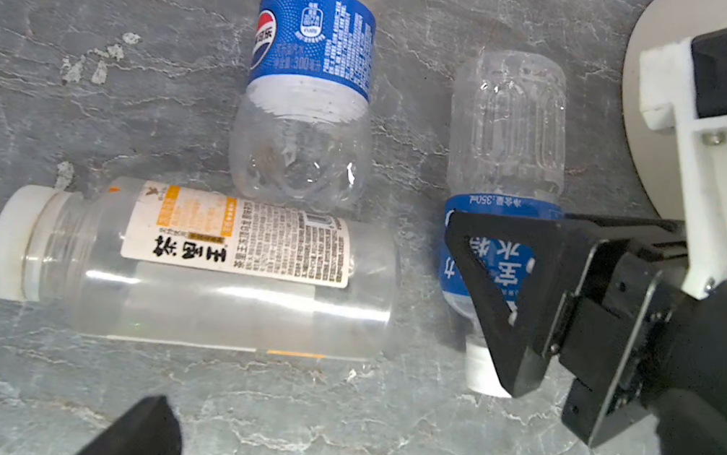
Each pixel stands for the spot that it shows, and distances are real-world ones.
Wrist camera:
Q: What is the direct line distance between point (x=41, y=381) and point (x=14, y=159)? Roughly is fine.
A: I'd say 9 cm.
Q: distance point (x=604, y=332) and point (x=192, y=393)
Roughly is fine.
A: About 18 cm apart.
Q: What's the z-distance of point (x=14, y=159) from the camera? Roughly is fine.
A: 22 cm from the camera.
